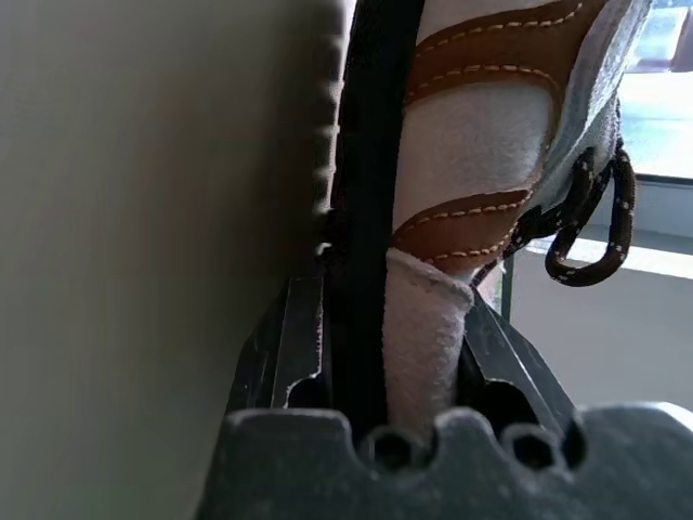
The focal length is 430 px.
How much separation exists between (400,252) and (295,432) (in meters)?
0.030

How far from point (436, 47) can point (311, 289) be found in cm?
4.7

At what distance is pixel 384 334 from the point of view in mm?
69

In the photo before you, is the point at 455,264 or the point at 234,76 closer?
the point at 455,264

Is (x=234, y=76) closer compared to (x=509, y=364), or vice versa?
(x=509, y=364)

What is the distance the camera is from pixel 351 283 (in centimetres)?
7.5

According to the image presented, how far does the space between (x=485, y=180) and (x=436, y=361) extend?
28 mm

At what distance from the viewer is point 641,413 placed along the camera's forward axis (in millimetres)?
58

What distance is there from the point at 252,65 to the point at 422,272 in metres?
0.063

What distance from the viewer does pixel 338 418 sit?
0.061 m

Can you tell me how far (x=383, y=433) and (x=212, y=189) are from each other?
0.059 m

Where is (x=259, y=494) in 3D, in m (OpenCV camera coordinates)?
(-0.010, 0.028, 0.050)

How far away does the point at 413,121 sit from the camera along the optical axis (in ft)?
0.218

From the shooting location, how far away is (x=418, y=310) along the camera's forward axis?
0.213 ft

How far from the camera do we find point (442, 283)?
2.51 inches

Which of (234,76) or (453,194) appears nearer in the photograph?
(453,194)

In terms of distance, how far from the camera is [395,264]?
0.066 meters

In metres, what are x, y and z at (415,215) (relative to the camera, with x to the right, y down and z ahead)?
(0.011, -0.007, 0.065)

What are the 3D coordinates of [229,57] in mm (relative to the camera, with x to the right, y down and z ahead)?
(-24, -42, 89)

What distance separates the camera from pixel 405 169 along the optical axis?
0.067 m
